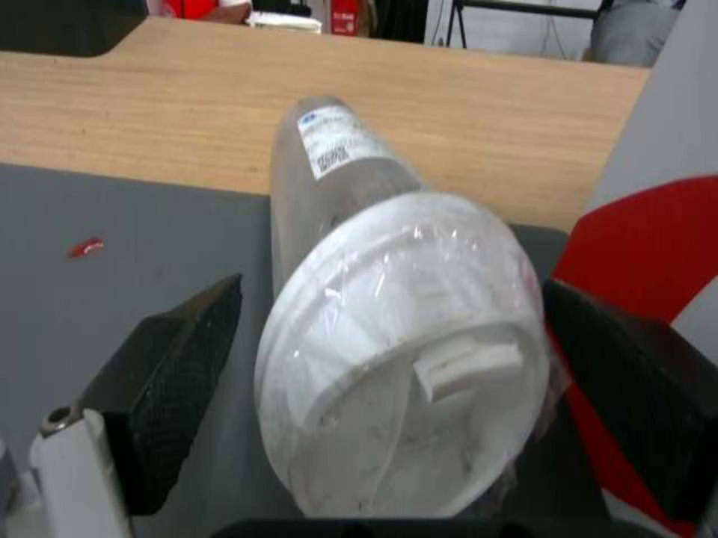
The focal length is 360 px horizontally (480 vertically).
[request] Depth order question: does the point at x=446, y=31 come after the point at x=692, y=253 going away from the camera?
[reply] Yep
[request] which is nearer, the point at x=36, y=115 or the point at x=455, y=300
[reply] The point at x=455, y=300
[request] How far back from the lens is the point at x=523, y=180?
[reply] 26.0 cm
[request] how far between the point at x=36, y=115 and the point at x=523, y=180
[reply] 37.9 cm
[request] Could you tell me how far apart the point at x=446, y=31 and the point at x=248, y=125 really are?
[reply] 210.6 cm
[request] Does the point at x=248, y=125 lie farther from the camera than the point at x=299, y=394?
[reply] Yep
